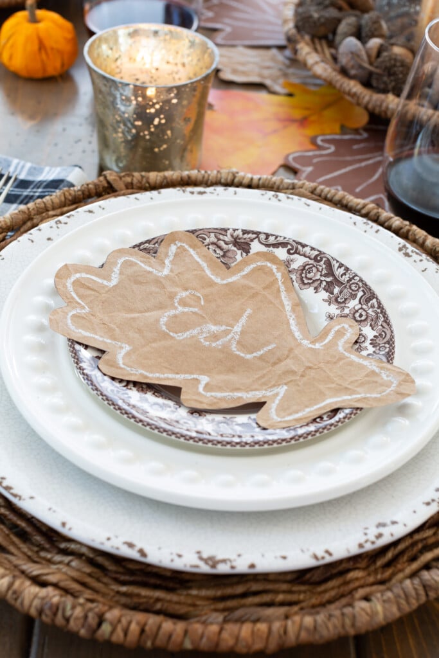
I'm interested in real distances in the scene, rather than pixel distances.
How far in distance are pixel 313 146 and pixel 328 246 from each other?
1.38 ft

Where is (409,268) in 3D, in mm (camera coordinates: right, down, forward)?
(147, -47, 541)

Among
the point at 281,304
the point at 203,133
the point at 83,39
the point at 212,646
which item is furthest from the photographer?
the point at 83,39

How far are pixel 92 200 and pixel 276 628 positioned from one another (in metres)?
0.42

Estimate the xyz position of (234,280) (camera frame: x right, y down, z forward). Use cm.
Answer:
(1, -4, 52)

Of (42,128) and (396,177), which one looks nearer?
(396,177)

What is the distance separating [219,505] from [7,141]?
0.72 meters

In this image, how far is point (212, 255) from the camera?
1.76 ft

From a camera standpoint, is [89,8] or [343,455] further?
[89,8]

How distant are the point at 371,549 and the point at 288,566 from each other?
0.05 m

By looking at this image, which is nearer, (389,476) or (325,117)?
(389,476)

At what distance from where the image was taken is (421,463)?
0.43 m

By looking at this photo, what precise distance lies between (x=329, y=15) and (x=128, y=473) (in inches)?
33.0

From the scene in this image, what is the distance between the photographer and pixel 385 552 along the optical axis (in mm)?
415

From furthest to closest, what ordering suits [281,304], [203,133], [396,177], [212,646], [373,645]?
1. [203,133]
2. [396,177]
3. [281,304]
4. [373,645]
5. [212,646]

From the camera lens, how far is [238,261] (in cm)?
54

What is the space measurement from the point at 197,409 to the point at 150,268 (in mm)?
132

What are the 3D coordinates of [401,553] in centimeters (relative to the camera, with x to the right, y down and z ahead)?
(11, 13, 42)

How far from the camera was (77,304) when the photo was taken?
48cm

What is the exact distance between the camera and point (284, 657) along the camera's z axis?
0.42 metres

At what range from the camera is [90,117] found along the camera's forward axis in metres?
1.00

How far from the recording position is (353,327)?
488 mm

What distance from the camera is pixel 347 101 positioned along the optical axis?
1.04 meters
